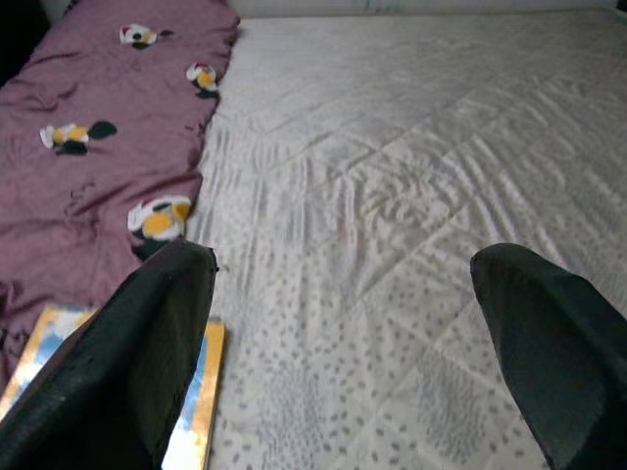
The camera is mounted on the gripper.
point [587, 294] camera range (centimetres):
7.1
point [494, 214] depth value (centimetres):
58.8
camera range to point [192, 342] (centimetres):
8.8
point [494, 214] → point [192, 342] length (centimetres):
58.1
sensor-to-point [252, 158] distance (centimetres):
70.3
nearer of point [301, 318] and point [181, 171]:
point [301, 318]
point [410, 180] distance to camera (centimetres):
65.0
